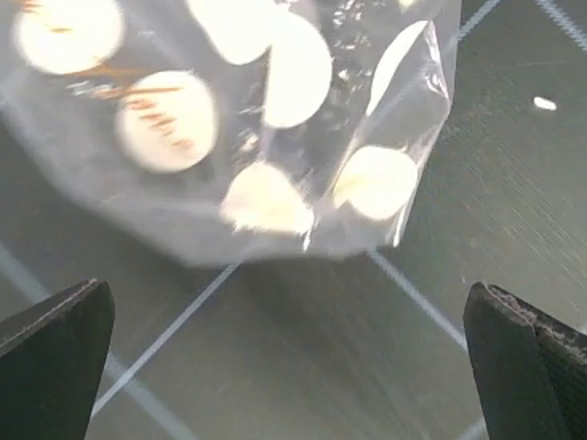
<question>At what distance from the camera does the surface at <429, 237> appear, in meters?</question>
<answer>0.23 m.</answer>
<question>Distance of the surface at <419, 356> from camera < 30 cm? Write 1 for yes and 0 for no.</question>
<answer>1</answer>
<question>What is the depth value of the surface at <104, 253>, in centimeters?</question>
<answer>24 cm.</answer>
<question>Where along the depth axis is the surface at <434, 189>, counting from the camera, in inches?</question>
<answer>9 in.</answer>
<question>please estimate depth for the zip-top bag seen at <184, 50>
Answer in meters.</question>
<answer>0.21 m.</answer>
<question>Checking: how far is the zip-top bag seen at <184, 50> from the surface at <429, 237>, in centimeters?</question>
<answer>11 cm.</answer>
